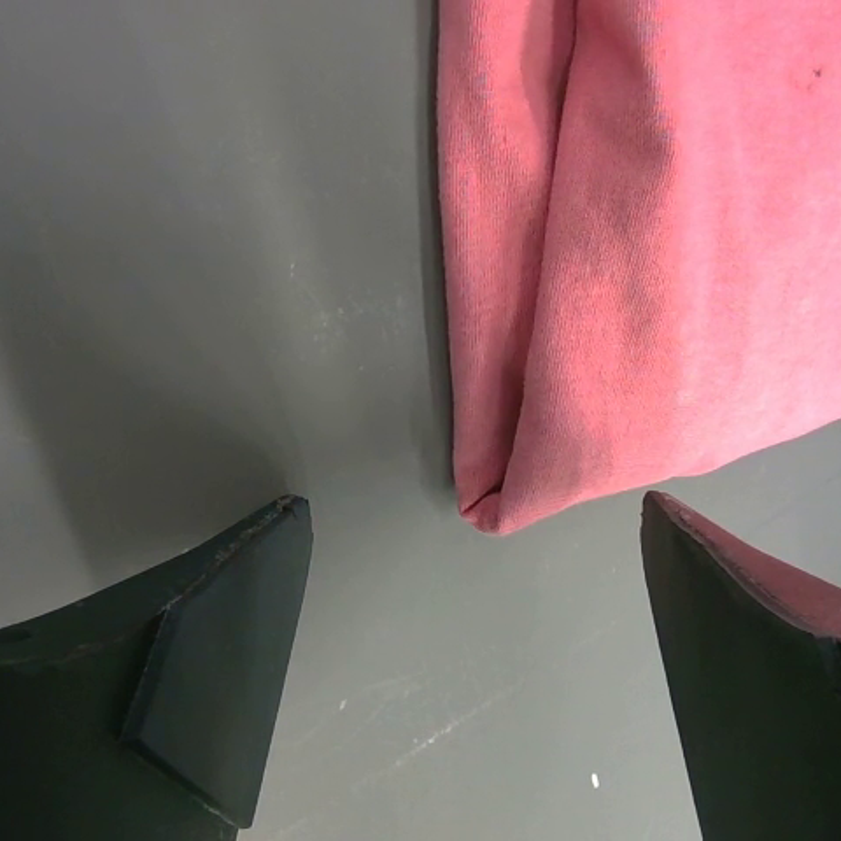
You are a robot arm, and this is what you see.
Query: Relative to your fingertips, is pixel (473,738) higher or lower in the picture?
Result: Lower.
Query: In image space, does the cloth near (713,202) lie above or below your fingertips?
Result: Above.
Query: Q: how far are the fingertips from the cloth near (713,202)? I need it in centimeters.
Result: 8.5 cm.
